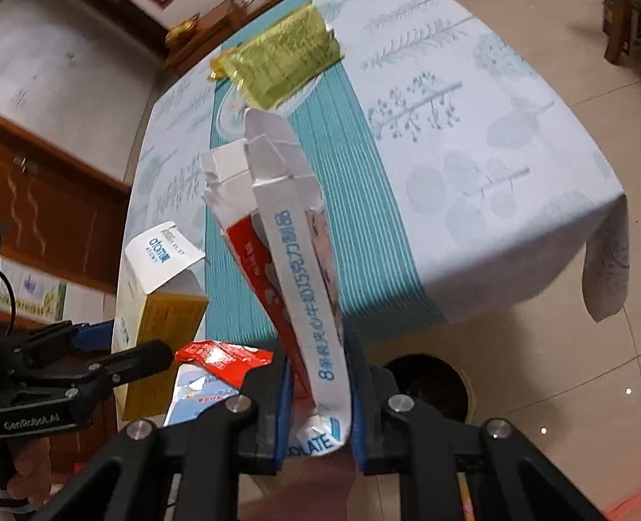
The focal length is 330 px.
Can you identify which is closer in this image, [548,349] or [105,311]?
[548,349]

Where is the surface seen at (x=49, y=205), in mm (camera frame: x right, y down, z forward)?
(-1781, -356, 1565)

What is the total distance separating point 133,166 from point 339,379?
2.598 m

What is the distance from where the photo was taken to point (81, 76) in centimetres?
179.5

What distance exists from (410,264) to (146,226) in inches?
16.03

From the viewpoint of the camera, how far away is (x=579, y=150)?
175 mm

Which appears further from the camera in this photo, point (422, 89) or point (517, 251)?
point (422, 89)

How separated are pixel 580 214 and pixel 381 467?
20.7 centimetres

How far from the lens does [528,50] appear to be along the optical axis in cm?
82.8

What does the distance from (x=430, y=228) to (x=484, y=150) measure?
0.078m

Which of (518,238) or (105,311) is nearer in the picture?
(518,238)

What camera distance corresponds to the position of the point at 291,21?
319mm

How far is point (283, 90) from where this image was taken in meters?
0.363

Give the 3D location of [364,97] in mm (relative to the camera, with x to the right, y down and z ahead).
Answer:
(45, -166, 300)

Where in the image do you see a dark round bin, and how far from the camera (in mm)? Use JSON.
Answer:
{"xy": [428, 387], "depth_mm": 696}

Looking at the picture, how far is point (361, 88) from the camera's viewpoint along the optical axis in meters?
0.307

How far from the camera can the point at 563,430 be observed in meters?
0.532

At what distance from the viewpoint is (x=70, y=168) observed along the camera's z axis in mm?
1659
